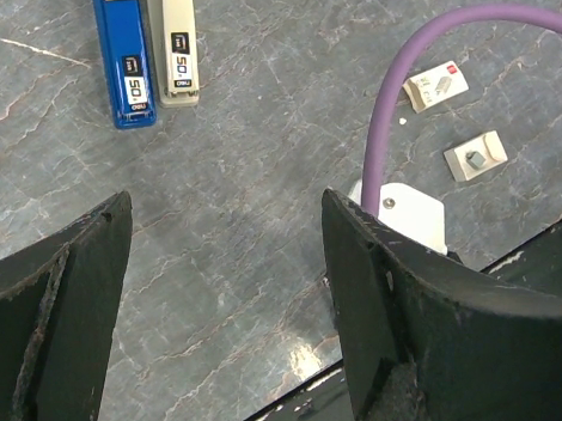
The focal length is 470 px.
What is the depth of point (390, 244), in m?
0.10
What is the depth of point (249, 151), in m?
0.38
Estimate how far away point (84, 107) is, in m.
0.36
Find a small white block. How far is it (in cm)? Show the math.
Position in the image: (465, 166)
Edges: (469, 141), (484, 173)
Size in pixels = sqrt((484 - 469)**2 + (173 - 141)**2) = 35 px
Real size ~ 3.2 cm
Depth = focal length * real size / size in pixels = 470 * 3.2 / 35 = 43.0 cm
